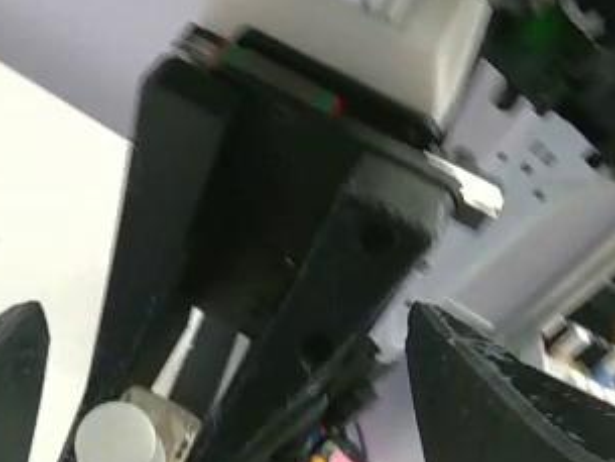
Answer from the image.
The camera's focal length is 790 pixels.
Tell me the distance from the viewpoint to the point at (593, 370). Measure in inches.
33.5 inches.

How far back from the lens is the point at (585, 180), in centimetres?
51.9 centimetres.

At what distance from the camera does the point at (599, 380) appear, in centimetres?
83.8 centimetres.

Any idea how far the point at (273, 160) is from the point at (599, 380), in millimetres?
747 millimetres.

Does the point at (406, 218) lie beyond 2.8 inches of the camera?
Yep.

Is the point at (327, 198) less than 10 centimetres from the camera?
Nope.

